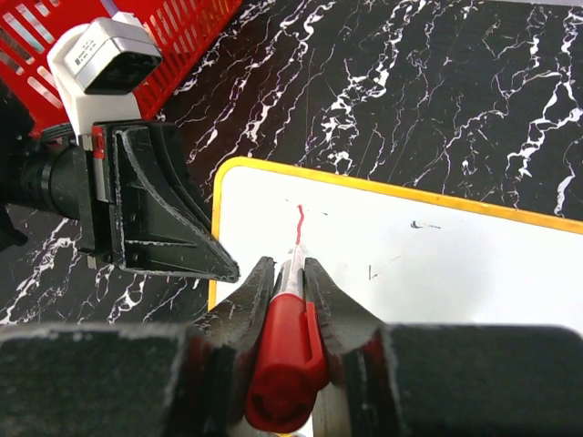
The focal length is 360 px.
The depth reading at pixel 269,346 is 7.4 cm.
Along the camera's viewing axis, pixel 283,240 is 22.9 cm out.
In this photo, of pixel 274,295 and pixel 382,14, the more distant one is pixel 382,14.
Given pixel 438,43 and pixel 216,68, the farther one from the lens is pixel 216,68.
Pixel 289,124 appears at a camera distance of 46.3 cm.
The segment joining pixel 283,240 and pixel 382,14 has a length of 46.0 cm.
